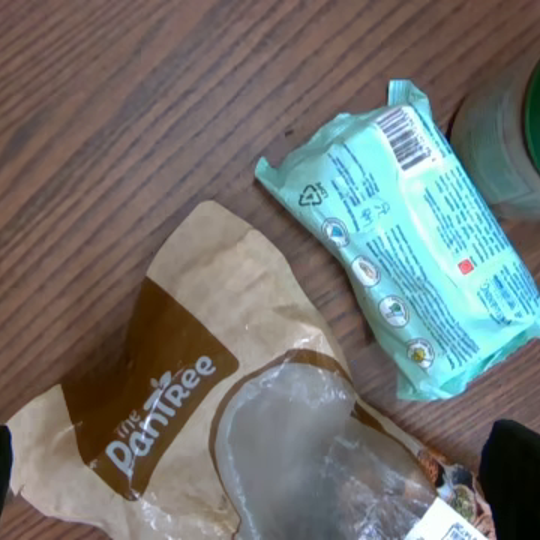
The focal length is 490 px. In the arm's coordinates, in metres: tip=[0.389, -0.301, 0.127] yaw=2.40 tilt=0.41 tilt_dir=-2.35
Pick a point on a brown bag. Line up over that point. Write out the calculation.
Brown bag: at (177, 374)
Spot straight below the gripper: (232, 344)
Gap right in the picture ≈ -0.021 m
Gap up in the picture ≈ -0.010 m
Picture right, in the arm's axes = (cos(yaw), sin(yaw)) = (cos(2.40), sin(2.40)) = (-0.737, 0.675)
Picture up, in the arm's axes = (-sin(yaw), cos(yaw)) = (-0.675, -0.737)
Move = gap right × picture right + gap up × picture up = -0.021 × (-0.737, 0.675) + (-0.010) × (-0.675, -0.737) = (0.022, -0.007) m
Target = tip + move = (0.389, -0.301) + (0.022, -0.007) = (0.411, -0.308) m
Distance to move = √(0.022² + (-0.007)²) = 0.023 m
Lined up to begin with (within 0.02 m)? 0.023 ≥ 0.02, so no
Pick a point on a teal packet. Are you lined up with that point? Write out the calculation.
Teal packet: at (410, 239)
Spot straight below the gripper: (232, 344)
Gap right in the picture ≈ 0.073 m
Gap up in the picture ≈ 0.043 m
Picture right, in the arm's axes = (cos(yaw), sin(yaw)) = (cos(2.40), sin(2.40)) = (-0.737, 0.675)
Picture up, in the arm's axes = (-sin(yaw), cos(yaw)) = (-0.675, -0.737)
Move = gap right × picture right + gap up × picture up = 0.073 × (-0.737, 0.675) + 0.043 × (-0.675, -0.737) = (-0.083, 0.018) m
Target = tip + move = (0.389, -0.301) + (-0.083, 0.018) = (0.306, -0.283) m
Distance to move = √((-0.083)² + 0.018²) = 0.085 m
Lined up (within 0.02 m)? 0.085 ≥ 0.02, so no
